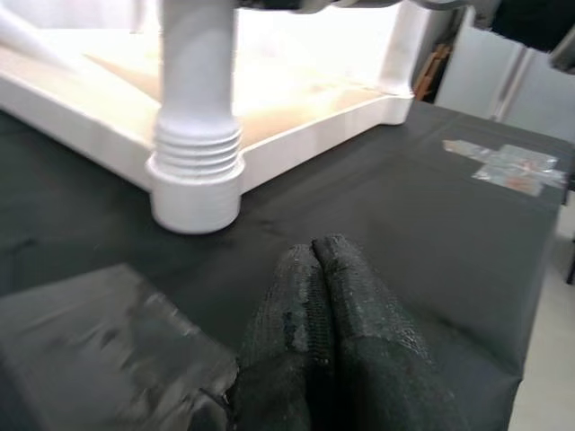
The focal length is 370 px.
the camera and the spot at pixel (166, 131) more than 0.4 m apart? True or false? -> false
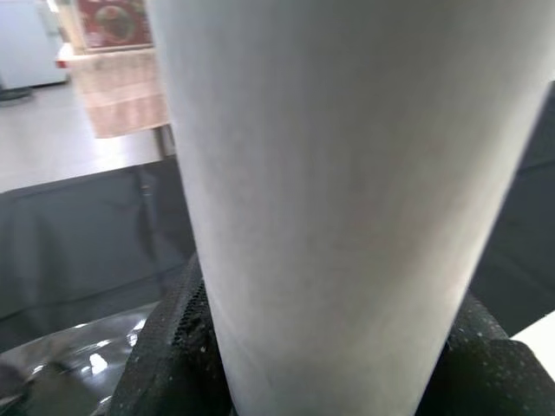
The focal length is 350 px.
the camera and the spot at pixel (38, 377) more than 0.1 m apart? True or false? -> true
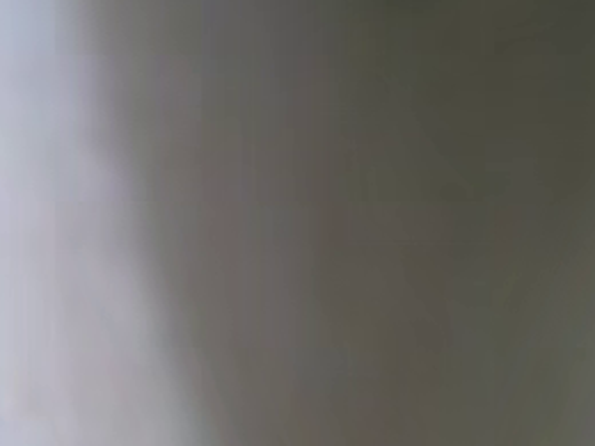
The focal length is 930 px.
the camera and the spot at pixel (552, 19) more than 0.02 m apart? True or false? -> true
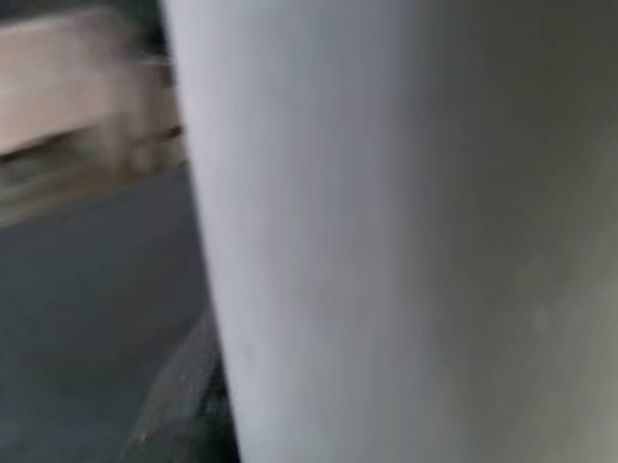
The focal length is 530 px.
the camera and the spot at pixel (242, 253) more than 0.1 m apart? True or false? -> false
